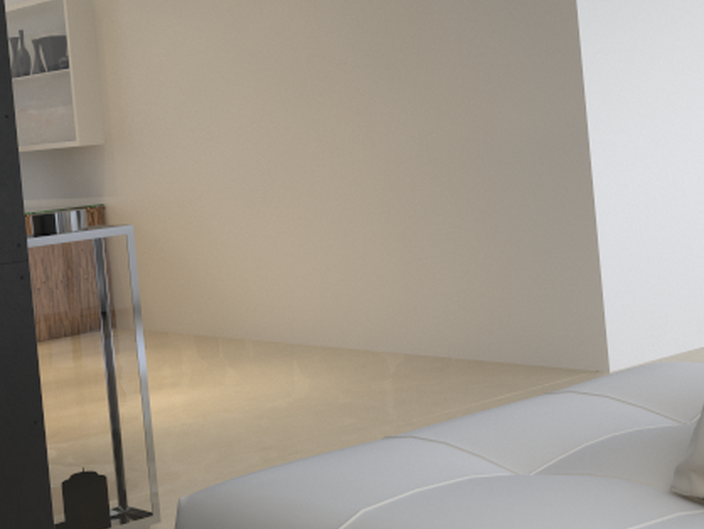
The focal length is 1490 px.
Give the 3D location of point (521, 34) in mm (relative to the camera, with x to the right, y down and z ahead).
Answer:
(712, -966, 6205)

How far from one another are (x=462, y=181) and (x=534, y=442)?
12.7ft

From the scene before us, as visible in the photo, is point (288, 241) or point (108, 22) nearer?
point (288, 241)

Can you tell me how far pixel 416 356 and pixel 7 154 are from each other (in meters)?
3.30

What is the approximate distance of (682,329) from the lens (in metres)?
6.36

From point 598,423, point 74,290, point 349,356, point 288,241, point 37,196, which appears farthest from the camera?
point 37,196

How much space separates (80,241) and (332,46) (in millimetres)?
3250

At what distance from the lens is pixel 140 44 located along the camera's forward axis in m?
8.58

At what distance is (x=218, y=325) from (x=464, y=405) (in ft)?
9.38

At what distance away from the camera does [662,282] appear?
6278 millimetres

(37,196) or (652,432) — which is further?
(37,196)

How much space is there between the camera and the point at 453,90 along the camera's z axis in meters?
6.58

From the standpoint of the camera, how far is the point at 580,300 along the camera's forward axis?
6.15 meters

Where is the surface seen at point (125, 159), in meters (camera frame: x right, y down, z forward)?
(-1.33, -0.62, 8.87)

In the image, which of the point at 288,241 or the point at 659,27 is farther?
the point at 288,241

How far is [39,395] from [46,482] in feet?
0.77

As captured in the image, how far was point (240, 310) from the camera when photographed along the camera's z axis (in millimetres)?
8122

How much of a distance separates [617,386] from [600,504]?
36.0 inches

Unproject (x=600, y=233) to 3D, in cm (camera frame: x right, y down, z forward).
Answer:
(101, -13, 604)

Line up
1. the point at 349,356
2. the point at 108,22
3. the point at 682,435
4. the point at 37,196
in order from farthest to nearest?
1. the point at 37,196
2. the point at 108,22
3. the point at 349,356
4. the point at 682,435

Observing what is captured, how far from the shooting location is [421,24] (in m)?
6.68

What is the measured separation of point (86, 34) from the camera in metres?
8.94

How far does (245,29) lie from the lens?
7759 mm
